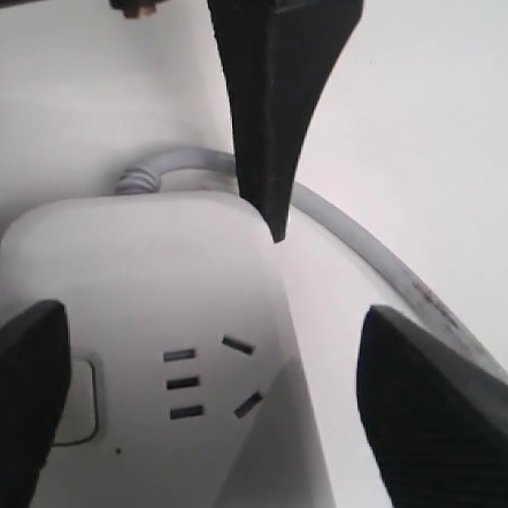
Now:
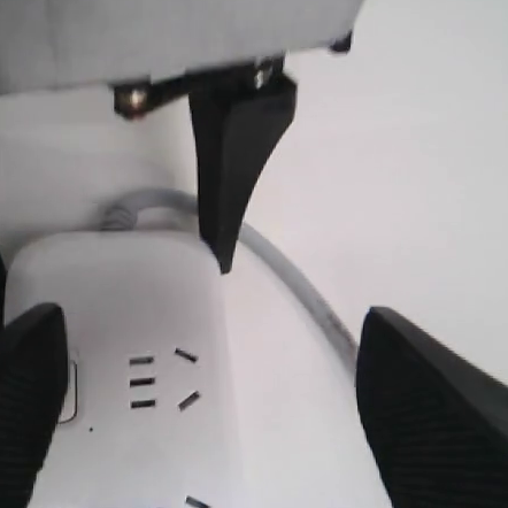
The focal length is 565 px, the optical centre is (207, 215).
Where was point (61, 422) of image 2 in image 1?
[77, 444]
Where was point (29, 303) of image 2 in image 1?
[26, 295]
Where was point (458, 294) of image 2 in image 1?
out of view
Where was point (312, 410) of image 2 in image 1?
hidden
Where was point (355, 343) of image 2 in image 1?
[452, 319]
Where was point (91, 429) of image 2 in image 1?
[118, 450]
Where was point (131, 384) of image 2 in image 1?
[169, 387]
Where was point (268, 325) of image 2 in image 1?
[337, 304]
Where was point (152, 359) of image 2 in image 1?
[193, 352]
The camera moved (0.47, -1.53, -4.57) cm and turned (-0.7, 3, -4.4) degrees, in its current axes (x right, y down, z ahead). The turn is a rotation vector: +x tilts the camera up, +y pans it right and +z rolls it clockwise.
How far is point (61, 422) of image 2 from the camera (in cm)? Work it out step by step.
Match in image 1: (77, 444)
Lens distortion: small
Without the rotation = (77, 444) rotated by (0.7, -3, 4.4) degrees = (29, 427)
Disparity in x = 29 - 61 = -32 px
Pixels from centre = 29 - 207 = -178 px
Depth = (focal length × move right - pixels from centre × move ahead) / disparity = (565 × 0.47 - (-178) × (-4.57)) / (-32) = (265.55 - 813.46) / (-32) = -547.91 / (-32) = 17.1 cm
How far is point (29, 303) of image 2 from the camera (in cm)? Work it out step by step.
Match in image 1: (26, 295)
Lens distortion: small
Without the rotation = (26, 295) rotated by (0.7, -3, 4.4) degrees = (-12, 274)
Disparity in x = -12 - 29 = -41 px
Pixels from centre = -12 - 207 = -219 px
Depth = (focal length × move right - pixels from centre × move ahead) / disparity = (565 × 0.47 - (-219) × (-4.57)) / (-41) = (265.55 - 1000.83) / (-41) = -735.28 / (-41) = 17.9 cm
